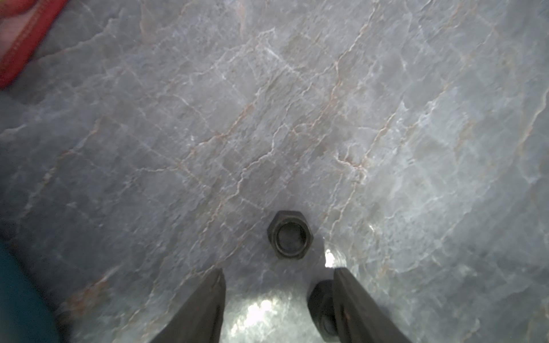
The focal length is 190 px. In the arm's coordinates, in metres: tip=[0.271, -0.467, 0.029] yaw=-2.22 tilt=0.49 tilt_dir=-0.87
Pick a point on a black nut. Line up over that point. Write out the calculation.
Black nut: at (288, 231)
Going straight down, the gripper lands at: (274, 266)
Error right in the picture ~ 0.007 m
Error up in the picture ~ 0.018 m
Picture right, in the arm's axes = (cos(yaw), sin(yaw)) = (cos(-2.22), sin(-2.22)) = (-0.605, -0.797)
Picture up, in the arm's axes = (-sin(yaw), cos(yaw)) = (0.797, -0.605)
Move = error right * picture right + error up * picture up = 0.007 * (-0.605, -0.797) + 0.018 * (0.797, -0.605) = (0.010, -0.016) m
Goal = tip + move = (0.271, -0.467) + (0.010, -0.016) = (0.281, -0.483) m
Length of the move = sqrt(0.010**2 + (-0.016)**2) = 0.019 m
Lined up before the move (within 0.02 m)? 0.019 < 0.02, so yes
